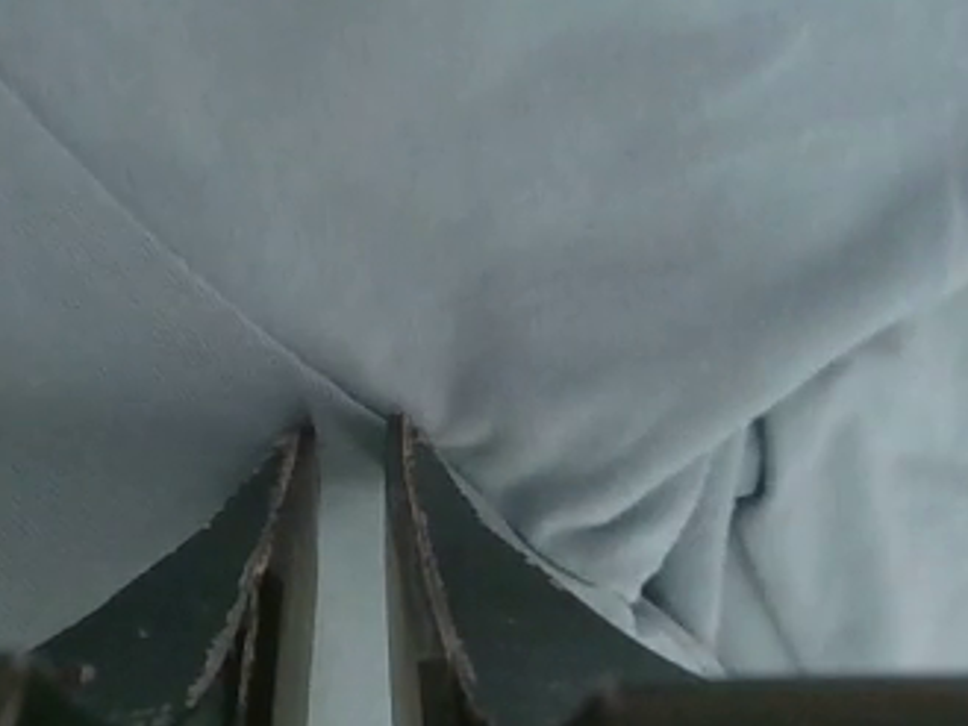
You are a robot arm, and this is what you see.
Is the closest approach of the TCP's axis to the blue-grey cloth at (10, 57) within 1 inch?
No.

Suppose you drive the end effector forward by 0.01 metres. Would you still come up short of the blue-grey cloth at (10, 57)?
Yes.

